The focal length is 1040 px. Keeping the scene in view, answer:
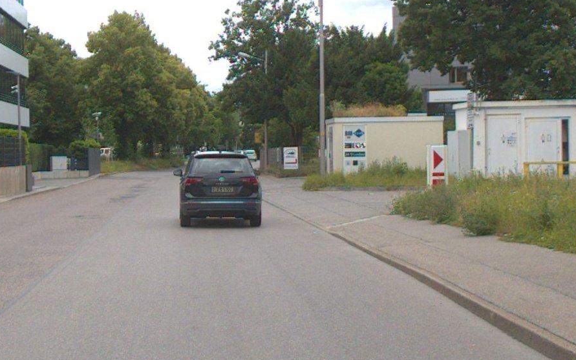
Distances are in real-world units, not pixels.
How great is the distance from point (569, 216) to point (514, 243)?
34.2 inches

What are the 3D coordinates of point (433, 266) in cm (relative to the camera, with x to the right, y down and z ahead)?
(181, 103, 1326)

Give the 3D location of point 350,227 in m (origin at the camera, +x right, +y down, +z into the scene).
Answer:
(1.25, 0.92, 21.37)

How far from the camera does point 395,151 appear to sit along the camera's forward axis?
154 ft

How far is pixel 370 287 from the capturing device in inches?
474

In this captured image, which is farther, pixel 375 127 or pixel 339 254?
pixel 375 127

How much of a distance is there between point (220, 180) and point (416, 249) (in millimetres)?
7179

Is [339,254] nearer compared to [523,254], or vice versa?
[523,254]

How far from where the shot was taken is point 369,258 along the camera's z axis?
15.4 m

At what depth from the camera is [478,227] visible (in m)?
17.4

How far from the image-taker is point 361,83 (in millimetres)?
61877

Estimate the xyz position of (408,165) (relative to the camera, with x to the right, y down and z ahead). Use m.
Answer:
(5.32, -0.61, 46.90)

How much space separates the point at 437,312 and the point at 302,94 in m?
55.2

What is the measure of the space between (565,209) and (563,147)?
28.5m

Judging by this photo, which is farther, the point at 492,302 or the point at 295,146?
the point at 295,146

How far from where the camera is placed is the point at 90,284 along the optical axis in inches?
496

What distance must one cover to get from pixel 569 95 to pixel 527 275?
130 ft

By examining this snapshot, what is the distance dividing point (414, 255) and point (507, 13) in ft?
126

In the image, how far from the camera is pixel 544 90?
50.2 meters

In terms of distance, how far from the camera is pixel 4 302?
11.1m

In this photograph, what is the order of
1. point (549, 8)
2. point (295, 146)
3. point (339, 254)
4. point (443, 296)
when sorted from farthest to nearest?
1. point (295, 146)
2. point (549, 8)
3. point (339, 254)
4. point (443, 296)

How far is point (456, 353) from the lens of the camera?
825 centimetres

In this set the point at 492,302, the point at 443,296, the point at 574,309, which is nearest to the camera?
the point at 574,309
